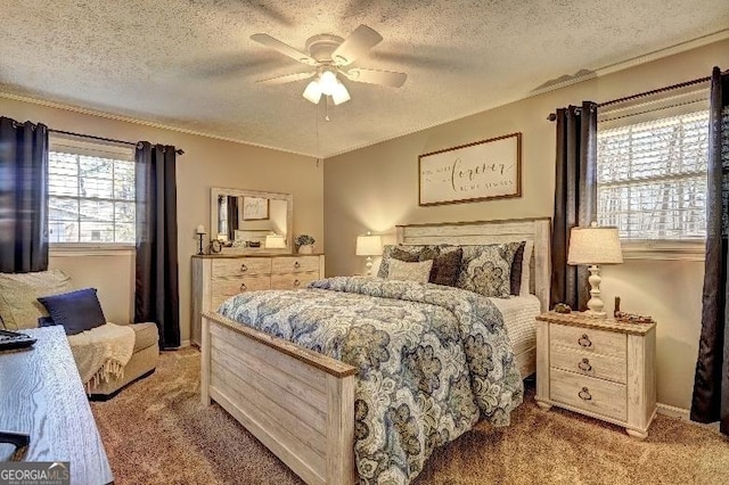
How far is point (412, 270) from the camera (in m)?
3.357
